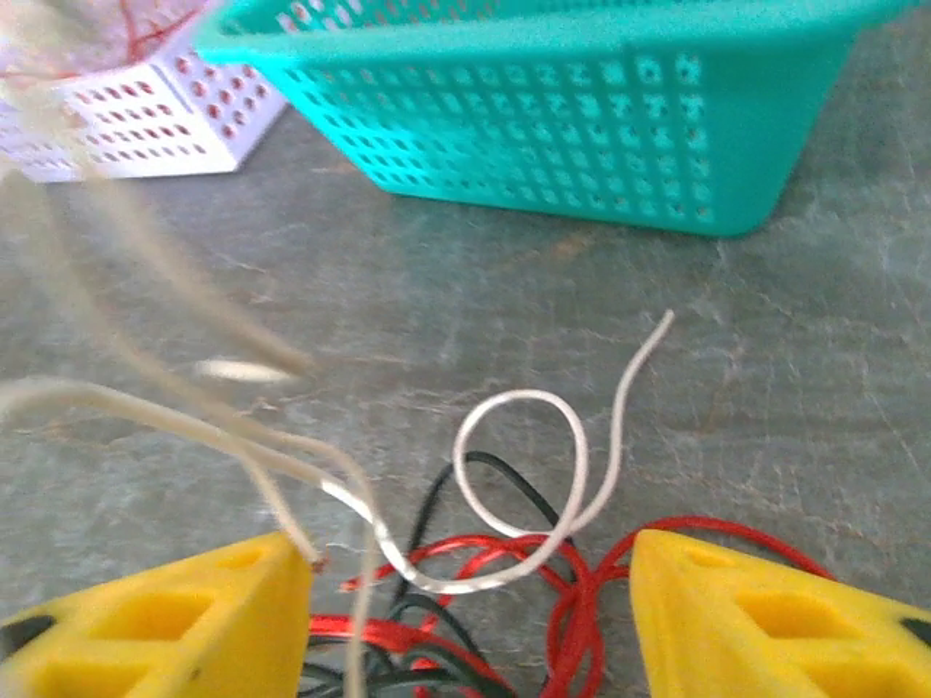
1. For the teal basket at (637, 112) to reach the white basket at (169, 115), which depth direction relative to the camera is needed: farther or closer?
farther
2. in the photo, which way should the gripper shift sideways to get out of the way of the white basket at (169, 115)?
right
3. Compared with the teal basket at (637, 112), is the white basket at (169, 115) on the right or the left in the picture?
left
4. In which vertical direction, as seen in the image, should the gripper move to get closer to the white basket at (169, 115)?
up
